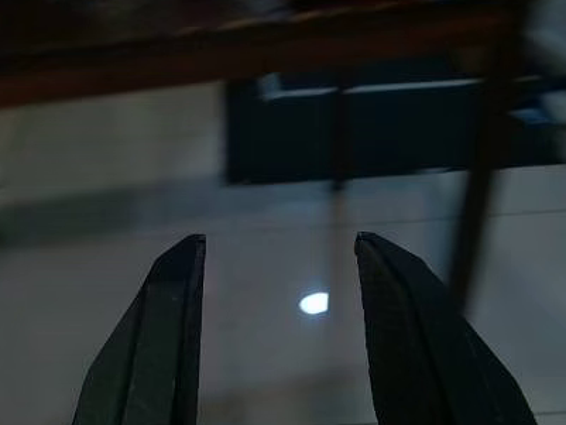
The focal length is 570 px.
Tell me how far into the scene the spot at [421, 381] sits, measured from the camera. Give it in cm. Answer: 8.1
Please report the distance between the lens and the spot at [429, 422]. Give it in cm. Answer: 7.8
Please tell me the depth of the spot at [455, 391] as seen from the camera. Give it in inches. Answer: 3.0
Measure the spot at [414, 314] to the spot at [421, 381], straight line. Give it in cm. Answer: 1.0
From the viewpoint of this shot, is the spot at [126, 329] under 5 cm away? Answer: nope
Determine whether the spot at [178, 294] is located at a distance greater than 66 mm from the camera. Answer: yep
